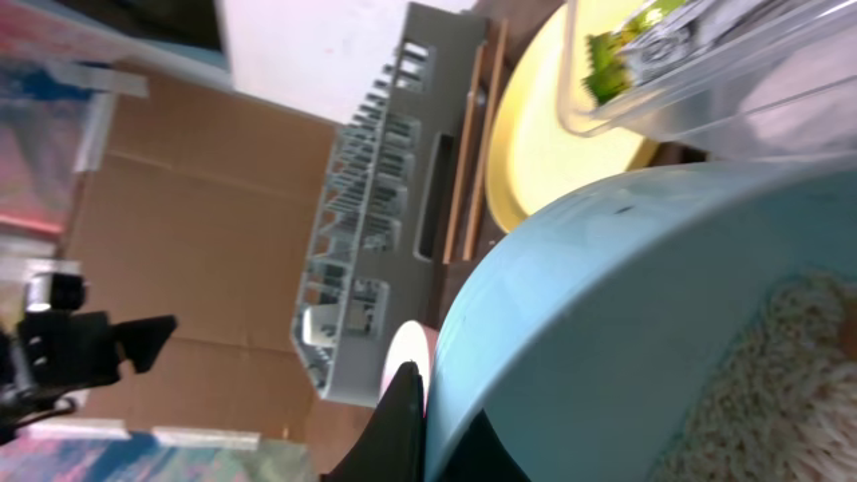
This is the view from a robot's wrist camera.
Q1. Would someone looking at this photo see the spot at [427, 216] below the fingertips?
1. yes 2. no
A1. 2

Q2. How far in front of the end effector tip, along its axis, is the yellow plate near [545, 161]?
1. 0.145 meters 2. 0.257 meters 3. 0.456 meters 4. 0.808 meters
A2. 2

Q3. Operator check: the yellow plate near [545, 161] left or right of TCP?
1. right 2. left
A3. 1

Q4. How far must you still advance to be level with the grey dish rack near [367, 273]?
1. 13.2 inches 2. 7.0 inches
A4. 1

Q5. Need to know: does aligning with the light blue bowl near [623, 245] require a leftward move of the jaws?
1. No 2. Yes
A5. 1

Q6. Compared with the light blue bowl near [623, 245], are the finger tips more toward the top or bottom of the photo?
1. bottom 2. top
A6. 1

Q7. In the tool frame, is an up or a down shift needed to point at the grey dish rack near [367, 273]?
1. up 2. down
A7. 2

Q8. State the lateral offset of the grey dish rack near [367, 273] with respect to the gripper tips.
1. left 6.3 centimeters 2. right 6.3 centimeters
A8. 1

